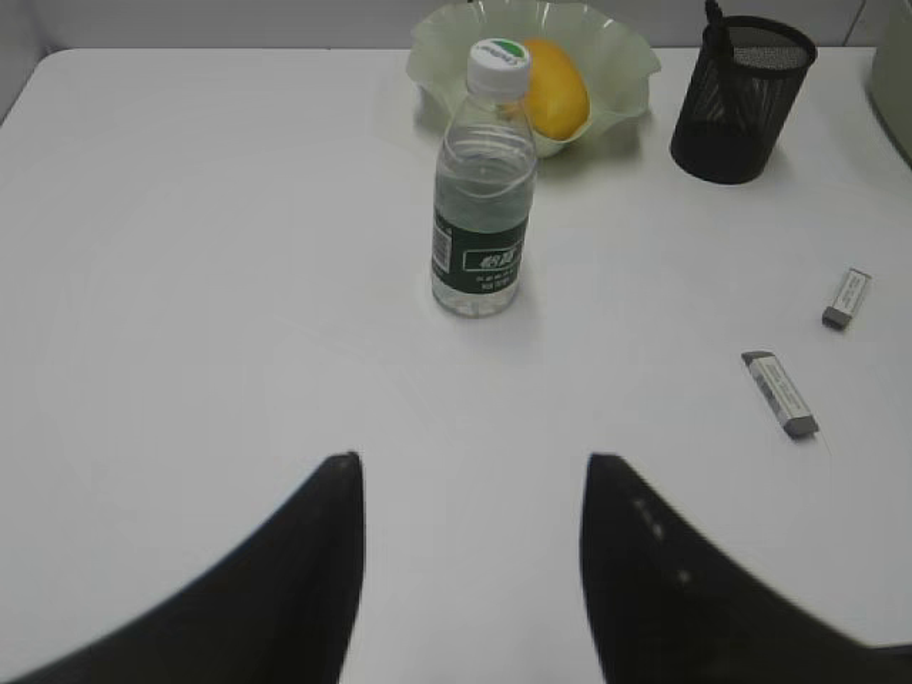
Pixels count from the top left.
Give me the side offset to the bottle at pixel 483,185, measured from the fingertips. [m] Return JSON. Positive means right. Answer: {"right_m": 0.011}
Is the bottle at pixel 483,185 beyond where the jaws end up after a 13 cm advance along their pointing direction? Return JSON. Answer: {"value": true}
